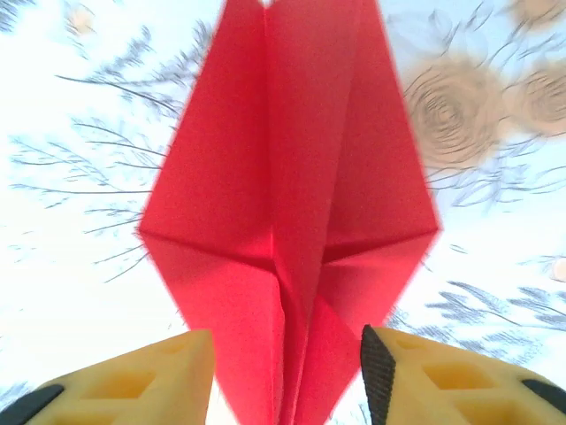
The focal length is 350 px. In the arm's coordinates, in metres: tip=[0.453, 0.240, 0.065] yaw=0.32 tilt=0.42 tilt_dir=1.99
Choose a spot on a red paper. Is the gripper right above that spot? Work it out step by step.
Red paper: pixel (234, 238)
Where the gripper would land: (293, 295)
Error right in the image ≈ -0.021 m
Error up in the image ≈ 0.026 m
Image right, in the arm's axes = (cos(yaw), sin(yaw)) = (cos(0.32), sin(0.32)) = (0.949, 0.315)
Image up, in the arm's axes = (-sin(yaw), cos(yaw)) = (-0.315, 0.949)
Move = error right × image right + error up × image up = -0.021 × (0.949, 0.315) + 0.026 × (-0.315, 0.949) = (-0.028, 0.018) m
New position = tip + move = (0.453, 0.240) + (-0.028, 0.018) = (0.425, 0.258) m
Length of the move = √((-0.028)² + 0.018²) = 0.033 m
Lined up (within 0.02 m)? 0.033 ≥ 0.02, so no
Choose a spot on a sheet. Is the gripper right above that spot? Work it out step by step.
Sheet: pixel (99, 74)
Where the gripper would land: (293, 295)
Error right in the image ≈ -0.078 m
Error up in the image ≈ 0.092 m
Image right, in the arm's axes = (cos(yaw), sin(yaw)) = (cos(0.32), sin(0.32)) = (0.949, 0.315)
Image up, in the arm's axes = (-sin(yaw), cos(yaw)) = (-0.315, 0.949)
Move = error right × image right + error up × image up = -0.078 × (0.949, 0.315) + 0.092 × (-0.315, 0.949) = (-0.103, 0.063) m
New position = tip + move = (0.453, 0.240) + (-0.103, 0.063) = (0.350, 0.303) m
Length of the move = √((-0.103)² + 0.063²) = 0.121 m
Lined up (within 0.02 m)? 0.121 ≥ 0.02, so no
